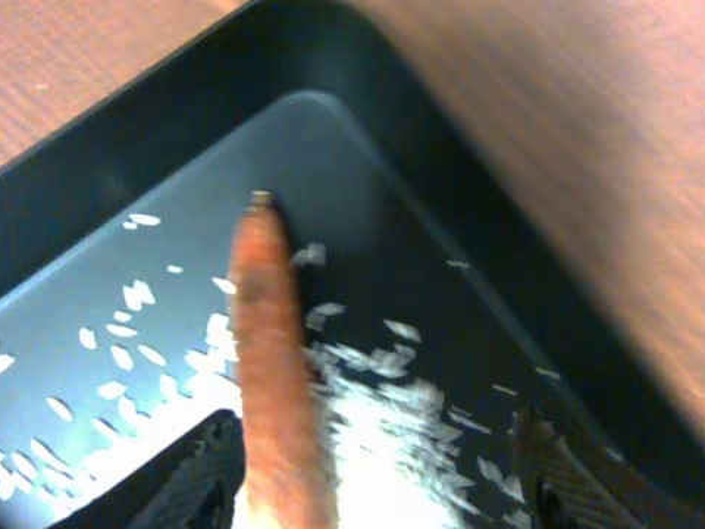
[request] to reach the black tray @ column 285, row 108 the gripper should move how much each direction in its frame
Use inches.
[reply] Left: 1.2 inches, then up: 1.9 inches, then forward: 3.7 inches.
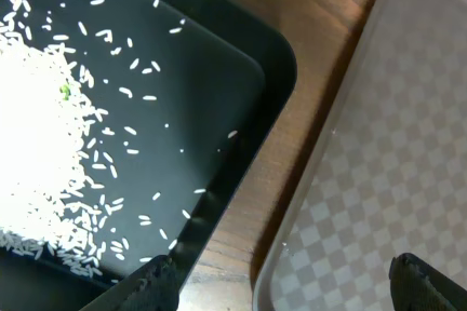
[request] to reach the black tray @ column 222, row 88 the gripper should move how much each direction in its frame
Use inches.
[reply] Left: 1.5 inches, then up: 0.4 inches, then forward: 5.7 inches.
